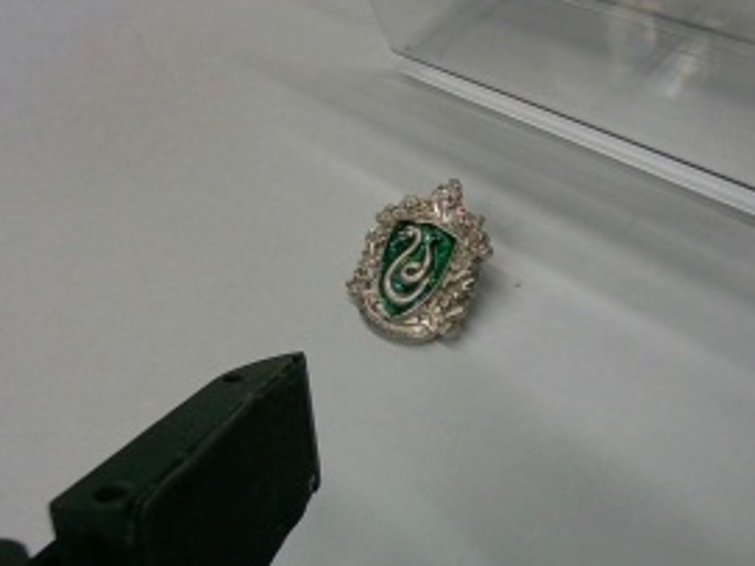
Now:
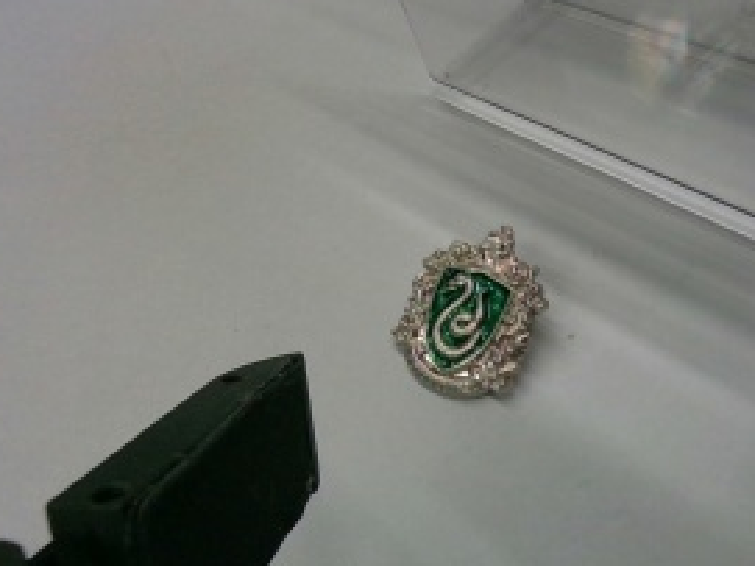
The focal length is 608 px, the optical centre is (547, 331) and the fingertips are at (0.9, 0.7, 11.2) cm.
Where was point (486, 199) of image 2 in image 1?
[440, 160]
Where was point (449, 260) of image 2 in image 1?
[401, 213]
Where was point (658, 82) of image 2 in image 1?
[609, 48]
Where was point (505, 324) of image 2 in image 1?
[452, 271]
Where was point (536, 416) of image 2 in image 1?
[483, 360]
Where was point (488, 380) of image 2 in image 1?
[436, 324]
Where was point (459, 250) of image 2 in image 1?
[410, 203]
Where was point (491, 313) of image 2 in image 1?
[439, 261]
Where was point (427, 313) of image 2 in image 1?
[379, 265]
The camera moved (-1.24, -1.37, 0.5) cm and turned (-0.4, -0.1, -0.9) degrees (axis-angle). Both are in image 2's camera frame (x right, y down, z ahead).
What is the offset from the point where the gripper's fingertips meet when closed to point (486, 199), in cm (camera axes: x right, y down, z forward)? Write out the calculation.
Same point in image 1: (440, 160)
Lens distortion: small
Without the rotation = (440, 160) rotated by (0.4, 0.1, 0.9) degrees = (444, 154)
Shift in y = 154 - 199 = -45 px
Pixels from centre = 154 - 331 = -177 px
Depth = (focal length × move down - pixels from centre × move ahead) / shift = (608 × (-1.37) - (-177) × 0.5) / (-45) = (-832.96 - (-88.5)) / (-45) = -744.46 / (-45) = 16.5 cm
Right of the camera = (x - centre x) × depth / focal length = (486 - 547) × 16.5 / 608 = -1.7 cm
Down from the camera = (y - centre y) × depth / focal length = (199 - 331) × 16.5 / 608 = -3.6 cm
From the fingertips = (right, down, depth) - fingertips = (-1.7, -3.6, 16.5) - (0.9, 0.7, 11.2) = (-2.6, -4.3, 5.3) cm
Would the fingertips close on that exact spot? no
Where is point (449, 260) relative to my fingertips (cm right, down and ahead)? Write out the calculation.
Same point in image 1: (401, 213)
Lens distortion: small
Without the rotation = (401, 213) rotated by (0.4, 0.1, 0.9) degrees = (404, 206)
Shift in y = 206 - 260 = -54 px
Pixels from centre = 206 - 331 = -125 px
Depth = (focal length × move down - pixels from centre × move ahead) / shift = (608 × (-1.37) - (-125) × 0.5) / (-54) = (-832.96 - (-62.5)) / (-54) = -770.46 / (-54) = 14.3 cm
Right of the camera = (x - centre x) × depth / focal length = (449 - 547) × 14.3 / 608 = -2.3 cm
Down from the camera = (y - centre y) × depth / focal length = (260 - 331) × 14.3 / 608 = -1.7 cm
From the fingertips = (right, down, depth) - fingertips = (-2.3, -1.7, 14.3) - (0.9, 0.7, 11.2) = (-3.2, -2.4, 3.1) cm
Would the fingertips close on that exact spot? no
